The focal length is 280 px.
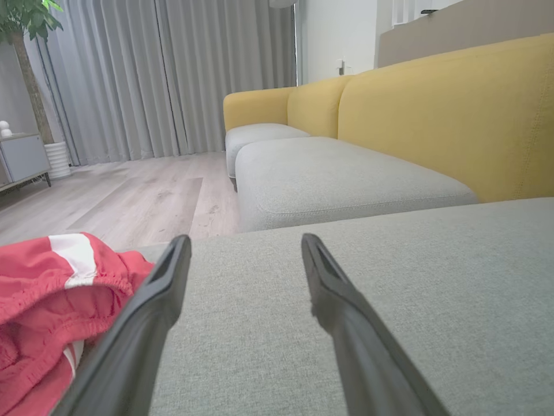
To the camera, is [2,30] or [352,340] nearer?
[352,340]

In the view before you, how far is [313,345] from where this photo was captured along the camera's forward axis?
9.19 inches

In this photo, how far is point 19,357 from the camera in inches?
7.72

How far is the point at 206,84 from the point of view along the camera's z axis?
3.380 metres

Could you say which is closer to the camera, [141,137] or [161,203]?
[161,203]

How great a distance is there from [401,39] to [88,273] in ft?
6.045

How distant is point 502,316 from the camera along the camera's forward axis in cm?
25.8

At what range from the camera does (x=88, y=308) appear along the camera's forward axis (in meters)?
0.221

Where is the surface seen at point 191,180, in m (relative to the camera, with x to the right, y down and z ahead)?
(-0.708, -0.229, 2.298)

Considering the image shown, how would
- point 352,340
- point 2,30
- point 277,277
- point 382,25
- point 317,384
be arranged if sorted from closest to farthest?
1. point 352,340
2. point 317,384
3. point 277,277
4. point 382,25
5. point 2,30

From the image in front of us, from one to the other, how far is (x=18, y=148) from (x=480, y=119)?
2866mm

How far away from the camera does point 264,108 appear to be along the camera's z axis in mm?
2783

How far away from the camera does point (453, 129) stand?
2.825ft

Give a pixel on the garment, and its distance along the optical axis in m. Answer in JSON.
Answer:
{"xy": [7, 324], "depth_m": 0.198}

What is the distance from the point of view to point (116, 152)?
11.084 feet

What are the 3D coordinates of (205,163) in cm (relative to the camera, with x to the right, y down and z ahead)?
(-74.5, -46.8, 291.0)

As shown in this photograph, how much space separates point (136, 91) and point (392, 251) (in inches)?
145.37

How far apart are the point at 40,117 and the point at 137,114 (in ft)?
3.419
